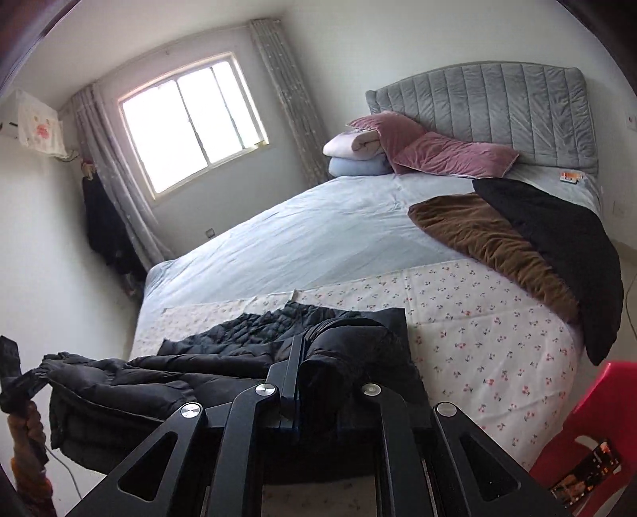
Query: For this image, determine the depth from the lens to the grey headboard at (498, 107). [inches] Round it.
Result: About 33 inches.
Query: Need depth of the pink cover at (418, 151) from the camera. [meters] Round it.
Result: Approximately 1.21 meters.
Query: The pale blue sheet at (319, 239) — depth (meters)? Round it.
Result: It's 0.88 meters away.
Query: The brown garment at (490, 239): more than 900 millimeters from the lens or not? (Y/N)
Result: N.
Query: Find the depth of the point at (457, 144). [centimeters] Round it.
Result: Estimated at 108 centimeters.
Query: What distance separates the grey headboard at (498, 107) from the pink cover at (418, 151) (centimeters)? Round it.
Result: Approximately 60 centimeters.
